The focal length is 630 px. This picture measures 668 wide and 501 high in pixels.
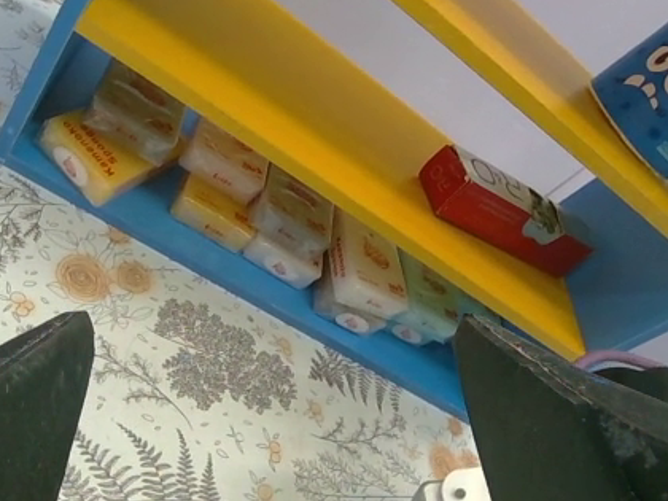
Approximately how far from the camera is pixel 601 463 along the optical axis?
0.087 m

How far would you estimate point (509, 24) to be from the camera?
1.489 feet

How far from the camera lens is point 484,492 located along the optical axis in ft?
1.155

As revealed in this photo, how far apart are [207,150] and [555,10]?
513 mm

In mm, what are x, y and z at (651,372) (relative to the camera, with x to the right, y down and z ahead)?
(170, 66, 349)

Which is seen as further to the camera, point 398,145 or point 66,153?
point 398,145

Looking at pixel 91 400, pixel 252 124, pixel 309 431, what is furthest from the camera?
pixel 309 431

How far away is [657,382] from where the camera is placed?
340 millimetres

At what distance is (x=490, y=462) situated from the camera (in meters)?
0.130

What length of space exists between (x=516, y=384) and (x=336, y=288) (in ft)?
1.400

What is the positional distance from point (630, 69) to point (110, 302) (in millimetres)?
424

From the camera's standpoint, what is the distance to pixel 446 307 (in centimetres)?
60.4

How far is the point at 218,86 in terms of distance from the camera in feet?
1.356

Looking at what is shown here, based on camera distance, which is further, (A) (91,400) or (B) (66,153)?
(B) (66,153)

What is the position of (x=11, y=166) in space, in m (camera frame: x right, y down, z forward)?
(-0.235, -0.062, 0.435)

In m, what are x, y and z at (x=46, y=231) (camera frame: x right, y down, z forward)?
(-0.205, -0.014, 0.428)

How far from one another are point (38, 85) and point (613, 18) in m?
0.700

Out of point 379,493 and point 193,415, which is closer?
point 193,415

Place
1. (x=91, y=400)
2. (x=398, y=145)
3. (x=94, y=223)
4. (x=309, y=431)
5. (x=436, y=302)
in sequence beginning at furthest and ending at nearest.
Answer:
(x=436, y=302)
(x=398, y=145)
(x=309, y=431)
(x=94, y=223)
(x=91, y=400)

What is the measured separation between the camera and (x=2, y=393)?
98 mm

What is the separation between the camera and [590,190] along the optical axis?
2.137 ft

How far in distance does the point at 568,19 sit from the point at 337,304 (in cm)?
50.2

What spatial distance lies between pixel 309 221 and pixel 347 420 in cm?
17.1
